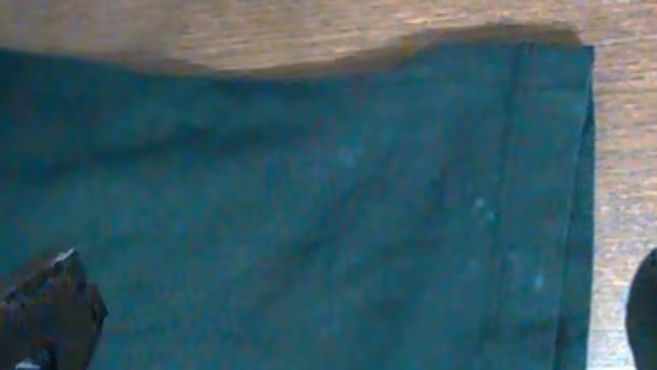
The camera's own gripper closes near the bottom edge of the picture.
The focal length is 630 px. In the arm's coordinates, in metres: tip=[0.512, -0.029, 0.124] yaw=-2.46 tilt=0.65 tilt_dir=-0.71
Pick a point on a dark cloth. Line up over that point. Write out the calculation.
Dark cloth: pixel (330, 226)
Spot straight below the gripper: (412, 301)
Gap right in the picture ≈ -0.029 m
Gap up in the picture ≈ 0.026 m
Picture right, in the arm's axes = (cos(yaw), sin(yaw)) = (cos(-2.46), sin(-2.46)) = (-0.777, -0.630)
Picture up, in the arm's axes = (-sin(yaw), cos(yaw)) = (0.630, -0.777)
Move = gap right × picture right + gap up × picture up = -0.029 × (-0.777, -0.630) + 0.026 × (0.630, -0.777) = (0.039, -0.002) m
New position = tip + move = (0.512, -0.029) + (0.039, -0.002) = (0.551, -0.031) m
Distance to move = √(0.039² + (-0.002)²) = 0.039 m
Already lined up (within 0.02 m)? 0.039 ≥ 0.02, so no
